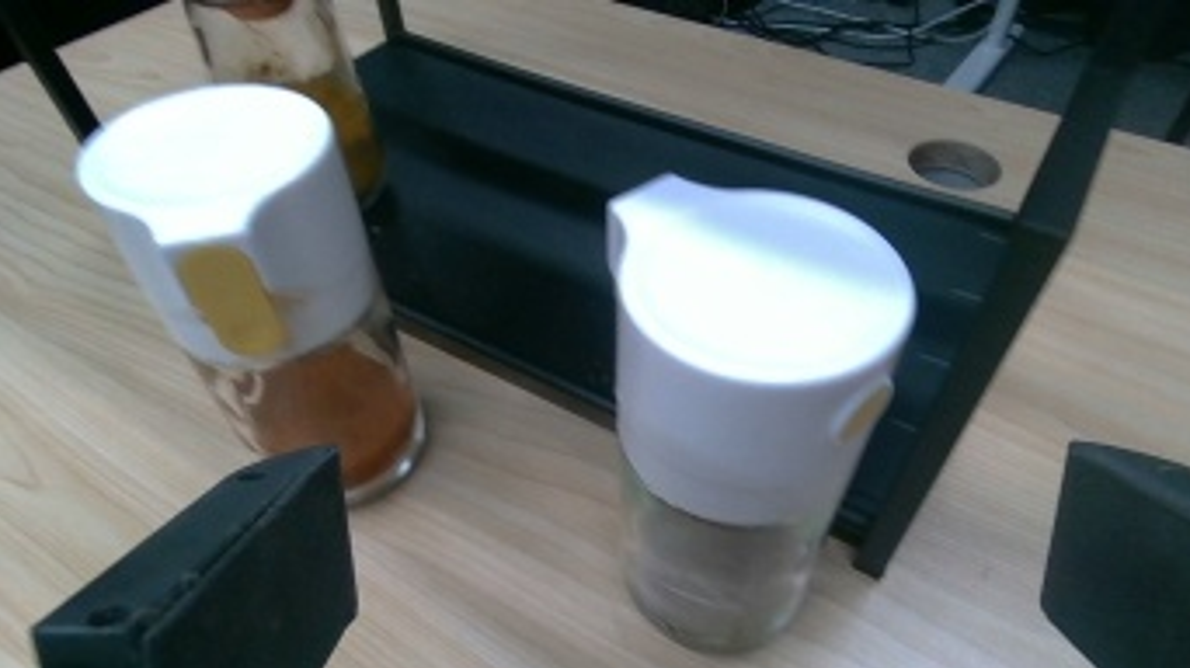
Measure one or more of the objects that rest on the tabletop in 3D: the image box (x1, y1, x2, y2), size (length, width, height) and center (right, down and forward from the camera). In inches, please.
1. white lidded glass jar: [609, 174, 915, 651]; [2.4, 2.2, 5.2]; [1.3, 1.4, 7.8] in

